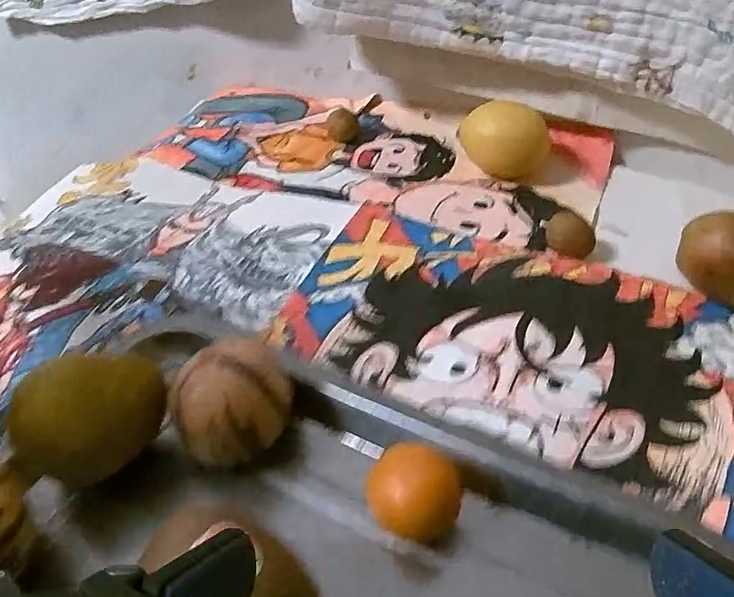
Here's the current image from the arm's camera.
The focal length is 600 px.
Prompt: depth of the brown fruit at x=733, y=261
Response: About 28.4 centimetres from the camera.

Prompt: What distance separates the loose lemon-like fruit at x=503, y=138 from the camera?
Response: About 40.0 centimetres from the camera.

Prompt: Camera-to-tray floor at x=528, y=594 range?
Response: Estimated at 18.9 centimetres.

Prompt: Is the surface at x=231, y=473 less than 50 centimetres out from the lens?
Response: yes

